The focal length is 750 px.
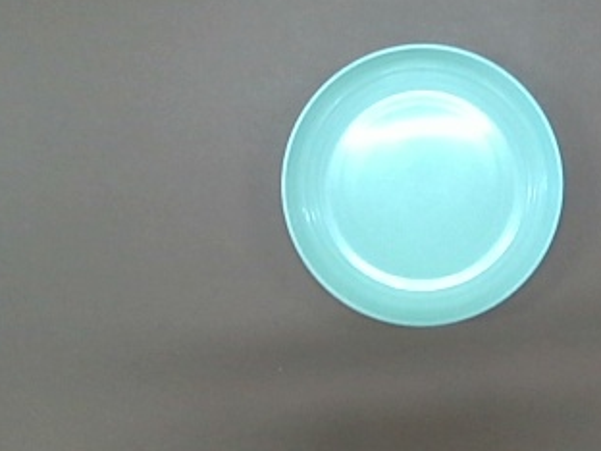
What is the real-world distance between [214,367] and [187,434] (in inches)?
2.25

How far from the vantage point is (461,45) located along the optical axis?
0.535 m

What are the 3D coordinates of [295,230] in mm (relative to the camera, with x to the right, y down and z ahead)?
(-2, 4, 536)

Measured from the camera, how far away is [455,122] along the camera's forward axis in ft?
1.746

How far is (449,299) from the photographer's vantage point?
53.1 centimetres

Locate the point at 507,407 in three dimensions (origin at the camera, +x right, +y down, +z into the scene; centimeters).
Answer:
(15.5, 13.7, 54.3)

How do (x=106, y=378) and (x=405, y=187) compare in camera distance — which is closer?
(x=405, y=187)

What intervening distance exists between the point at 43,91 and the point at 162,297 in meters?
0.175

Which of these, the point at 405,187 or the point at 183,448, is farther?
the point at 183,448

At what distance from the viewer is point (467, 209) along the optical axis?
0.534m

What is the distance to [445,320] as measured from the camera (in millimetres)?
525

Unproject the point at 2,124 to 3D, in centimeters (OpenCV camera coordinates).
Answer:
(-21.8, -7.5, 58.8)

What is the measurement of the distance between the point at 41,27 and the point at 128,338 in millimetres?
238

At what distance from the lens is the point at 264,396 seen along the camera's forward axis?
570mm

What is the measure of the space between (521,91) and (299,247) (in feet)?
0.624

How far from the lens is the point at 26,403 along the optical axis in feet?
1.968

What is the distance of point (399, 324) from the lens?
54.4 centimetres

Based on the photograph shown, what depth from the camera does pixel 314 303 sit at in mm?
561

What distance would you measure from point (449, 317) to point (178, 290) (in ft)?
0.669

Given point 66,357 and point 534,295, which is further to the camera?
point 66,357

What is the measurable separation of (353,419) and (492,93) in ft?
0.860
